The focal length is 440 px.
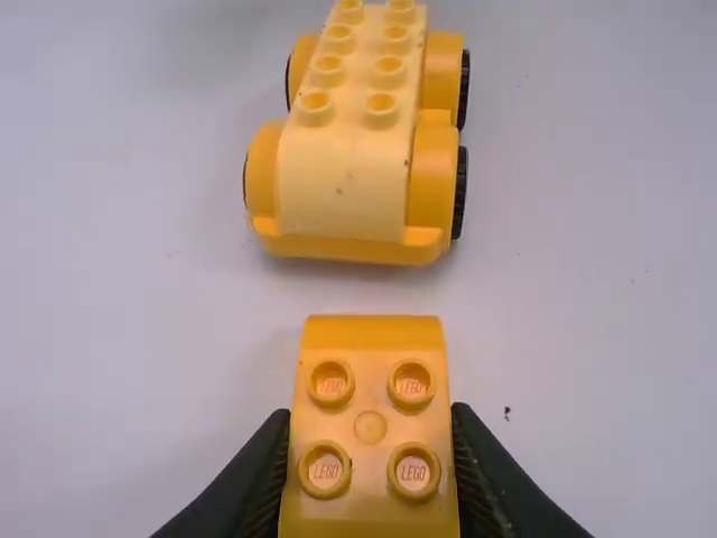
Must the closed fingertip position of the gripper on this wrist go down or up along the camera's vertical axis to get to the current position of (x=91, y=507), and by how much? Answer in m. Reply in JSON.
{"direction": "down", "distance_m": 0.020}

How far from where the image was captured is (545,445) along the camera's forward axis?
10.2 cm

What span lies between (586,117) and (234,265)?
0.451 ft

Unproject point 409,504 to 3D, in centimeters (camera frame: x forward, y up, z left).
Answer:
(7.7, -4.1, -0.7)

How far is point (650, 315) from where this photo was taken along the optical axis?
117 mm

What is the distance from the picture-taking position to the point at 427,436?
8.2 cm

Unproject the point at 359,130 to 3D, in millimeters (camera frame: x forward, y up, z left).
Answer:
(105, 34, 2)

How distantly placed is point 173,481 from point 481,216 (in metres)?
0.11

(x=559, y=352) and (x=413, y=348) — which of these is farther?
(x=559, y=352)

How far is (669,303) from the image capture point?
0.391 feet

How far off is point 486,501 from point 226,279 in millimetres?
97

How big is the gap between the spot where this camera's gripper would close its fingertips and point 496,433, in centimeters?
3.2

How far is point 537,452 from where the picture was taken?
10.1 cm

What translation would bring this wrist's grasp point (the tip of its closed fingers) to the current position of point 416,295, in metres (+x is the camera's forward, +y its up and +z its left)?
(0.031, 0.028, -0.013)

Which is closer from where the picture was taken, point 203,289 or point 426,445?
point 426,445

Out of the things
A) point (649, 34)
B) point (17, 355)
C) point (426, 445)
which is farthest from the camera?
point (649, 34)

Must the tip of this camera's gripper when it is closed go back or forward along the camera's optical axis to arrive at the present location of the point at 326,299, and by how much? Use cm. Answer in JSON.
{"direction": "forward", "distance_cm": 3.2}

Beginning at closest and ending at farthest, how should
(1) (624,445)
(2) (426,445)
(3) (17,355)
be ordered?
(2) (426,445), (1) (624,445), (3) (17,355)

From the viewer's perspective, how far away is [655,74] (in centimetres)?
17.3

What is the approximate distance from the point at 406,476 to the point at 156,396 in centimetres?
7.2

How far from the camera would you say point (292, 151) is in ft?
0.35

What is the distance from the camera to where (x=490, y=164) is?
0.15m

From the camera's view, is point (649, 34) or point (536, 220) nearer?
point (536, 220)

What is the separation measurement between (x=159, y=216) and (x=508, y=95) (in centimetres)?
13.8

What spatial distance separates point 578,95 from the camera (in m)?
0.17

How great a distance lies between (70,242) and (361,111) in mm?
109

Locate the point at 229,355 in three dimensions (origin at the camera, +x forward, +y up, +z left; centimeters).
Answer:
(11.9, -2.2, 3.8)
